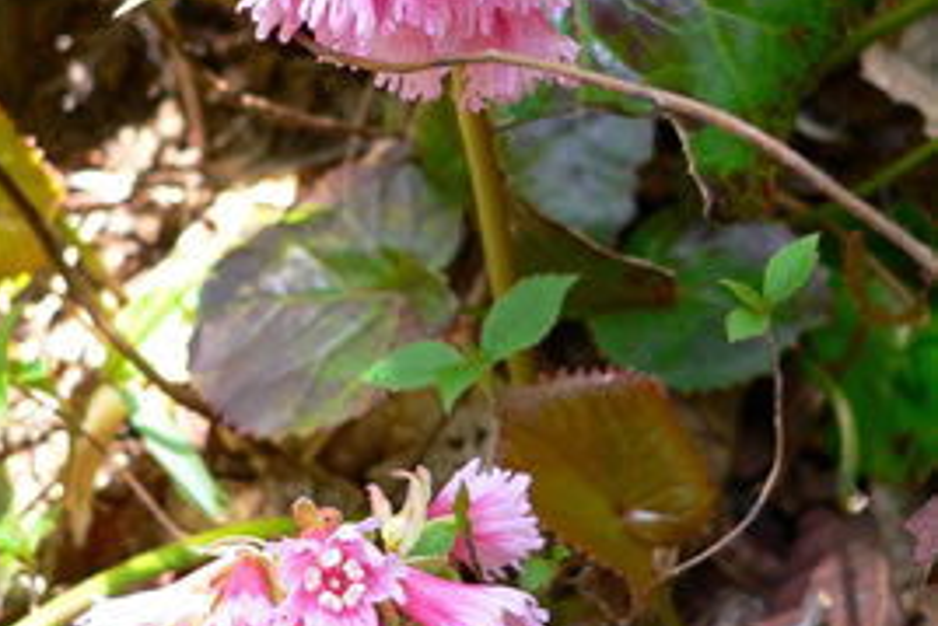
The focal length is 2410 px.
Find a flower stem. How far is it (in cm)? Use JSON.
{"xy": [491, 211], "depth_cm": 29.2}
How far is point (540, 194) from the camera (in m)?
0.324
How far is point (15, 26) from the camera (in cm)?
39.5
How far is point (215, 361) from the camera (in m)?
0.322
